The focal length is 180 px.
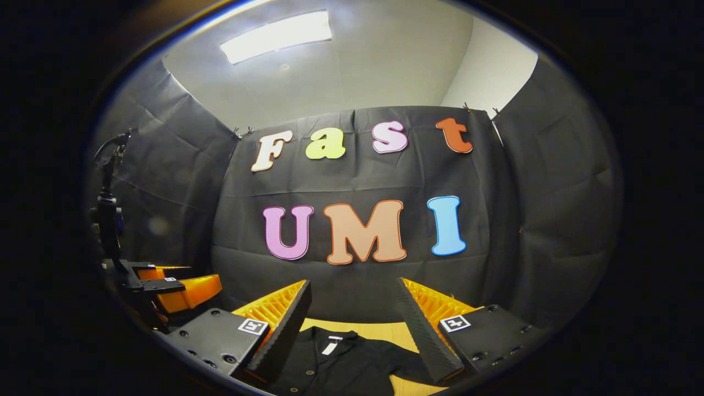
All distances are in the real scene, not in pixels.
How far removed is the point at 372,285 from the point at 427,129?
3.175ft

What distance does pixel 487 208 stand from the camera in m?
0.692

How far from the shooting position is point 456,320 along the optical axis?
64 mm

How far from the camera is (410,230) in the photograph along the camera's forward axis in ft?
2.482

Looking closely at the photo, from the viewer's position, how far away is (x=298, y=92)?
1.532m

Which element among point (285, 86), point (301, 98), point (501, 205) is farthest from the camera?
point (301, 98)

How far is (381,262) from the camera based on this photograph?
75.3 cm

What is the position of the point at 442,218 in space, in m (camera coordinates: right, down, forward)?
(0.423, 0.013, 0.735)

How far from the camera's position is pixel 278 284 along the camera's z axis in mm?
815

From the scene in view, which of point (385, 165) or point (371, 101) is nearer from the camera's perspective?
point (385, 165)

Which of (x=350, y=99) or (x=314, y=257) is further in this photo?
(x=350, y=99)

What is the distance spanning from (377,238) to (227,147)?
3.958 feet

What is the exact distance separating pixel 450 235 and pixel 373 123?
798mm

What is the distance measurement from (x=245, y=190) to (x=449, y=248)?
3.838 feet

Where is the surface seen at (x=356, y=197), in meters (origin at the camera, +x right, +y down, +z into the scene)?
(0.038, -0.094, 0.835)

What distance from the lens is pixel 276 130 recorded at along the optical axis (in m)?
1.058

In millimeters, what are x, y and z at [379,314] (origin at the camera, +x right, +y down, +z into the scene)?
(141, 510, 700)

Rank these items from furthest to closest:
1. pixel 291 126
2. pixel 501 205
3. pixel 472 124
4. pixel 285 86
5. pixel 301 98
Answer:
pixel 301 98, pixel 285 86, pixel 291 126, pixel 472 124, pixel 501 205

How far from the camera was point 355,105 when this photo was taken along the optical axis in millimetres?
1792

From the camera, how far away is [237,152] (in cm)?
108.0

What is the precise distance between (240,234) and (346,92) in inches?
74.49

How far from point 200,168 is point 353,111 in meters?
1.042
